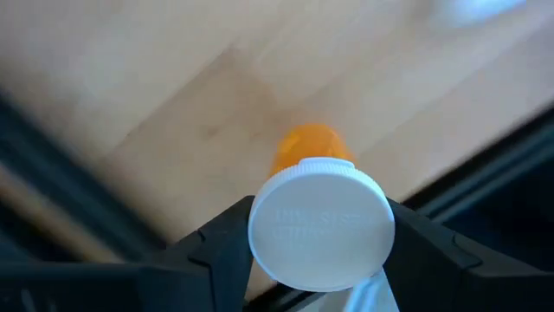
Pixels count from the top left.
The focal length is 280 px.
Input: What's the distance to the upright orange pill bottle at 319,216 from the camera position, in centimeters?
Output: 9.4 centimeters
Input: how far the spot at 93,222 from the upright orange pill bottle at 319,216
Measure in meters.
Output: 0.133 meters
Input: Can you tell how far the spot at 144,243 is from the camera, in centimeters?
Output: 16.7 centimeters
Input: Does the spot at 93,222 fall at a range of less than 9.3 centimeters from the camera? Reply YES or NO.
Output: NO
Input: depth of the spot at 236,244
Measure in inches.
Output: 3.1 inches
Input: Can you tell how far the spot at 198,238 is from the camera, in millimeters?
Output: 72 millimeters
